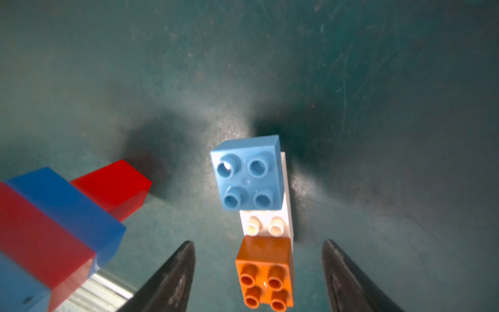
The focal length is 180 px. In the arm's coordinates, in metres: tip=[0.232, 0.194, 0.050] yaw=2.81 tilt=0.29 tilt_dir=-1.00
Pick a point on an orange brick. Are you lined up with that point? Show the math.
Orange brick: at (266, 272)
Spot straight below the gripper: (258, 232)
Gap right in the image: about 0.007 m
Gap up in the image: about -0.014 m
Image right, in the arm's axes = (cos(yaw), sin(yaw)) = (cos(2.81), sin(2.81)) = (-0.946, 0.326)
Image up, in the arm's axes = (-sin(yaw), cos(yaw)) = (-0.326, -0.946)
Move = gap right * image right + gap up * image up = 0.007 * (-0.946, 0.326) + (-0.014) * (-0.326, -0.946) = (-0.002, 0.016) m
Target = tip + move = (0.232, 0.194) + (-0.002, 0.016) = (0.230, 0.210) m
Length of the move = sqrt((-0.002)^2 + 0.016^2) = 0.016 m
Lined up (within 0.02 m)? 0.016 < 0.02, so yes
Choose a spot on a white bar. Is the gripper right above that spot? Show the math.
White bar: at (266, 225)
Spot straight below the gripper: (258, 232)
Gap right in the image: about 0.005 m
Gap up in the image: about 0.004 m
Image right, in the arm's axes = (cos(yaw), sin(yaw)) = (cos(2.81), sin(2.81)) = (-0.946, 0.326)
Image up, in the arm's axes = (-sin(yaw), cos(yaw)) = (-0.326, -0.946)
Move = gap right * image right + gap up * image up = 0.005 * (-0.946, 0.326) + 0.004 * (-0.326, -0.946) = (-0.006, -0.002) m
Target = tip + move = (0.232, 0.194) + (-0.006, -0.002) = (0.226, 0.192) m
Length of the move = sqrt((-0.006)^2 + (-0.002)^2) = 0.006 m
Lined up (within 0.02 m)? 0.006 < 0.02, so yes
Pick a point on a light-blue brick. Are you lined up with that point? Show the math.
Light-blue brick: at (249, 173)
Spot straight below the gripper: (258, 232)
Gap right in the image: about -0.001 m
Gap up in the image: about 0.044 m
Image right, in the arm's axes = (cos(yaw), sin(yaw)) = (cos(2.81), sin(2.81)) = (-0.946, 0.326)
Image up, in the arm's axes = (-sin(yaw), cos(yaw)) = (-0.326, -0.946)
Move = gap right * image right + gap up * image up = -0.001 * (-0.946, 0.326) + 0.044 * (-0.326, -0.946) = (-0.013, -0.042) m
Target = tip + move = (0.232, 0.194) + (-0.013, -0.042) = (0.219, 0.152) m
Length of the move = sqrt((-0.013)^2 + (-0.042)^2) = 0.044 m
Lined up (within 0.02 m)? 0.044 >= 0.02, so no
